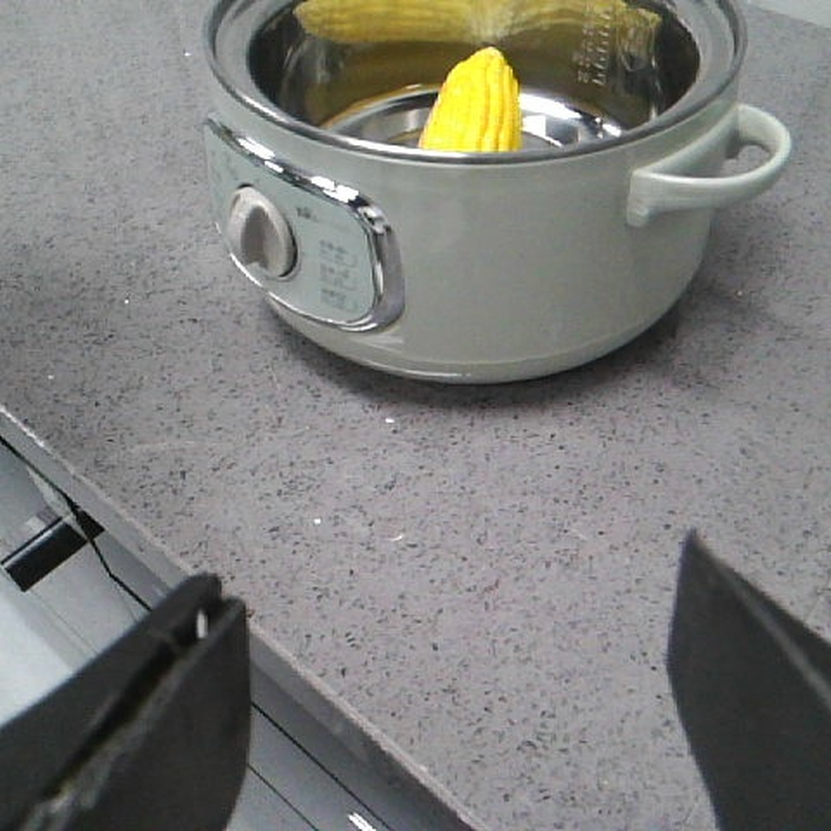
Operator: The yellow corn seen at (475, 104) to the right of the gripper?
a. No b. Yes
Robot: b.
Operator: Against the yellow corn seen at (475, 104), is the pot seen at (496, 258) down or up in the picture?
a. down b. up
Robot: a.
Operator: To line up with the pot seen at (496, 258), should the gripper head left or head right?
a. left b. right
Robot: b.
